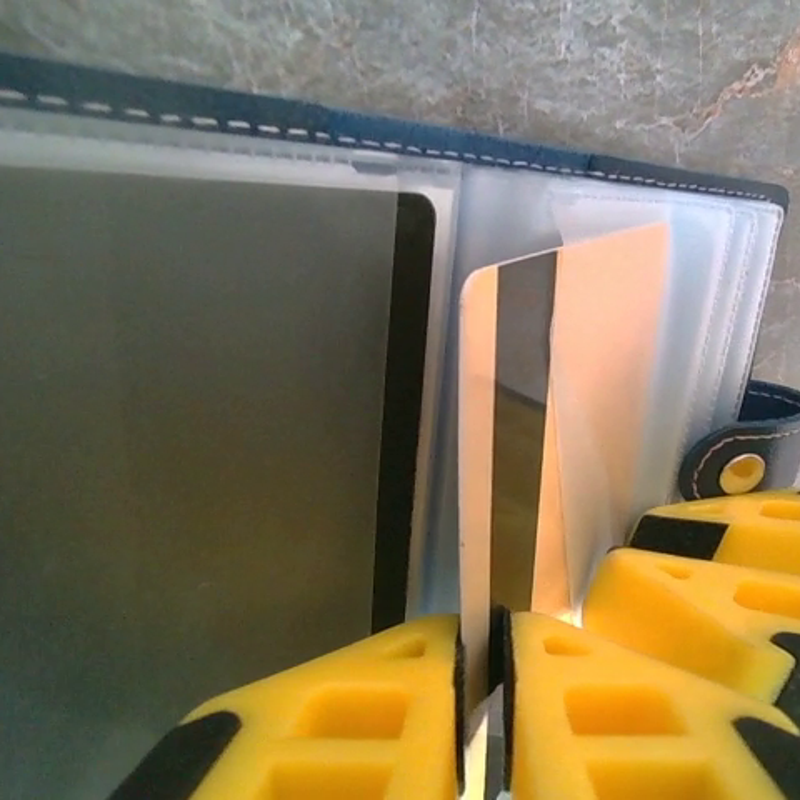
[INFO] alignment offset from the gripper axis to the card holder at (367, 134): left: 0.014 meters; up: 0.067 meters
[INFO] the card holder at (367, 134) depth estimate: 0.075 meters
